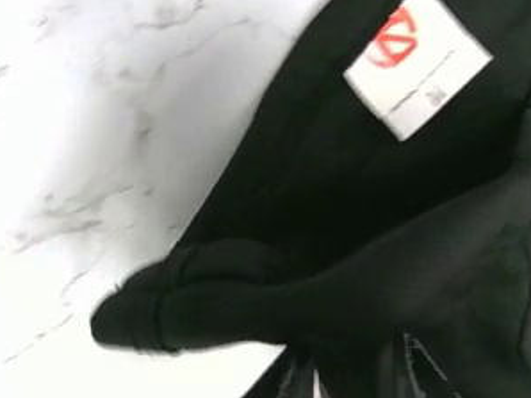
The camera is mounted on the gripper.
Am I right that the small white neck label is wider than 20mm? Write 1 for yes and 0 for no.
Answer:
1
Say the depth of the small white neck label. Roughly is fine.
Answer:
174mm
